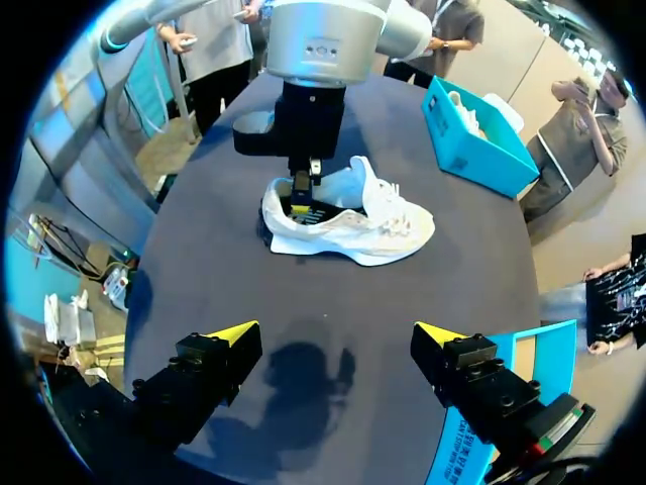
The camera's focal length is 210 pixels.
Input: I want the depth gap: how far behind the spot at (x=335, y=276) is the spot at (x=184, y=112)? Use a full sentence.
Output: From the viewpoint, the spot at (x=184, y=112) is farther than the spot at (x=335, y=276) by approximately 0.767 meters.
Input: I want the depth gap: how far behind the spot at (x=354, y=399) is the spot at (x=246, y=248)? Use a full sentence.
Output: From the viewpoint, the spot at (x=246, y=248) is farther than the spot at (x=354, y=399) by approximately 0.073 meters.
Input: From the spot at (x=354, y=399), how far is the spot at (x=505, y=323)? Use a full sentence.
Output: The straight-line distance between the spot at (x=354, y=399) and the spot at (x=505, y=323) is 0.360 meters.
Input: Is the separation between the spot at (x=451, y=279) and the camera under 0.2 meters?
Output: nope
Input: what is distance of the spot at (x=336, y=292) to the camera
Use a full sentence.
Output: The distance from the camera to the spot at (x=336, y=292) comes out to 0.335 meters.
